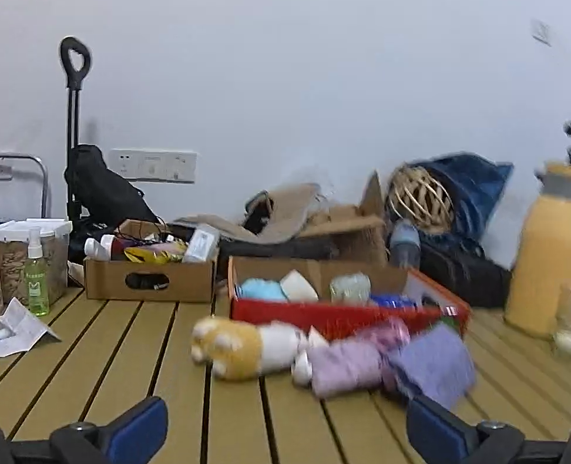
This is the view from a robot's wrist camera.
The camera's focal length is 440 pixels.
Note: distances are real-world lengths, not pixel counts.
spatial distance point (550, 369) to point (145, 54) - 125 cm
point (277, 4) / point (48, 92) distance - 73 cm
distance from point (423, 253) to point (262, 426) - 68 cm
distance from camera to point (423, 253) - 95 cm
